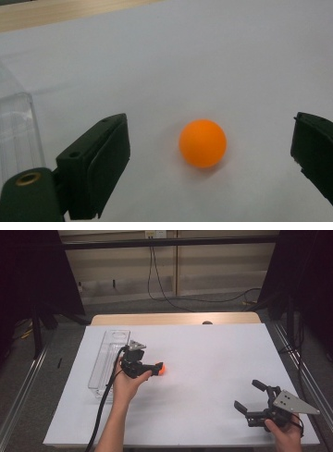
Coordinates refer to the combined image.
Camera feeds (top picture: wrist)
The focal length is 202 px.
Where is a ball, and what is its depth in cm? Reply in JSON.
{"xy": [203, 142], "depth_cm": 15.6}
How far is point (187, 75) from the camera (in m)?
0.237
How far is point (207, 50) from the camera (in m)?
0.266
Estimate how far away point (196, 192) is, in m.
0.166
